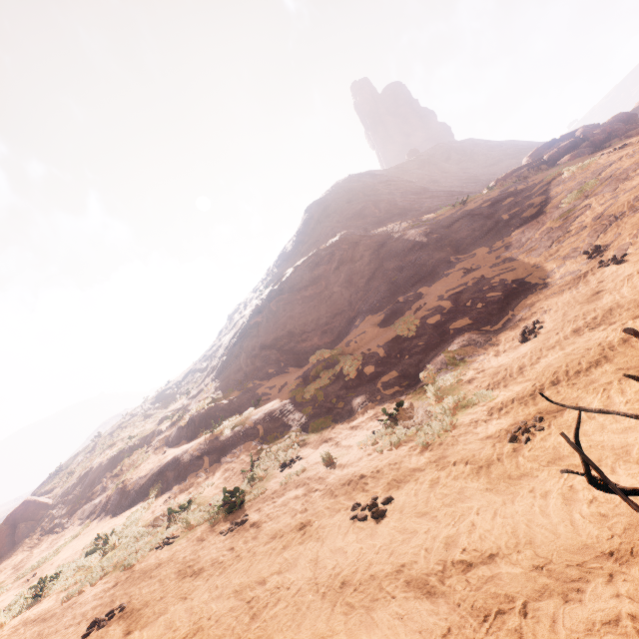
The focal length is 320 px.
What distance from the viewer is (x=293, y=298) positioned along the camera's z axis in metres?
23.2

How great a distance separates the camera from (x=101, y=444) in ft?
104

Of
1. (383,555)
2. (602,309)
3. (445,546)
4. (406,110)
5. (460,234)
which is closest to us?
(445,546)

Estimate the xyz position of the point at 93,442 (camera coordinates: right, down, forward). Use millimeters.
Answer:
(-25902, 14123, 36594)

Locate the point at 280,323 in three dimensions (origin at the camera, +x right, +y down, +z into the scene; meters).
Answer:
(-2.77, 0.32, 22.42)

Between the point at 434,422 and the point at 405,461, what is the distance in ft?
4.15

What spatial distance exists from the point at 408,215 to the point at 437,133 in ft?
208

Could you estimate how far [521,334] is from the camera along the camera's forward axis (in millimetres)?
8641

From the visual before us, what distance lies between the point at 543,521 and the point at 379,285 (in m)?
15.9

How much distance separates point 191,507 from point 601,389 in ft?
39.9

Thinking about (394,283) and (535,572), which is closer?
(535,572)

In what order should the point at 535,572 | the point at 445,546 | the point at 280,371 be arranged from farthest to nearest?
the point at 280,371, the point at 445,546, the point at 535,572

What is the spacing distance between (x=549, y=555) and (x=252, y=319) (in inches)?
904

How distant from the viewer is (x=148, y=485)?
15867 millimetres

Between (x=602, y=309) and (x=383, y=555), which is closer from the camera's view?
(x=383, y=555)

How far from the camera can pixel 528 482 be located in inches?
162

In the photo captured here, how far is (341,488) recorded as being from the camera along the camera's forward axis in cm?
671

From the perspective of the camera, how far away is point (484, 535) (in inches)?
142

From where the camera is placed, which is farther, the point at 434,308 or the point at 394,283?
the point at 394,283

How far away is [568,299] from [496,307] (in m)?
2.19

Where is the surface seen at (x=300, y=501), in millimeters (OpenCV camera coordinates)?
(-439, 4108, 7203)

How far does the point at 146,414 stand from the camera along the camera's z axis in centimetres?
3466

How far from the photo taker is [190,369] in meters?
39.3
